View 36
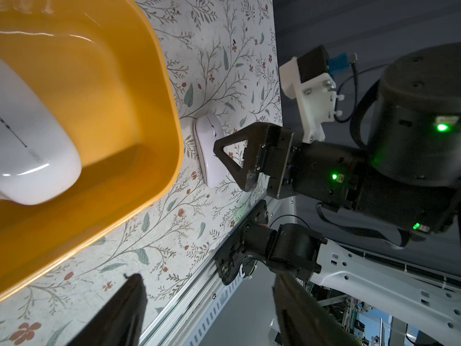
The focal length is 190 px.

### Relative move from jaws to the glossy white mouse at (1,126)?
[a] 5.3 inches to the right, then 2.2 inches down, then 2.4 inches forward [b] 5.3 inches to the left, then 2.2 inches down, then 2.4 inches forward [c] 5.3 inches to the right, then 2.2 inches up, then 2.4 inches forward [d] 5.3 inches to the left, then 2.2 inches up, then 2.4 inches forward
[d] 5.3 inches to the left, then 2.2 inches up, then 2.4 inches forward

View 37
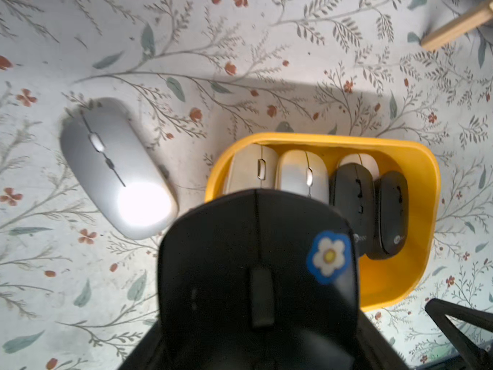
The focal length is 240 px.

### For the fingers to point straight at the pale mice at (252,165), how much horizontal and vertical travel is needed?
0.2 inches to the left, then 0.0 inches up.

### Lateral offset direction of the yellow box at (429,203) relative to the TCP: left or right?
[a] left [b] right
[b] right

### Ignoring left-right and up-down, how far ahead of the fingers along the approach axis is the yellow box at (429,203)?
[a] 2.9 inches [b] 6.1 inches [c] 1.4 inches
[b] 6.1 inches

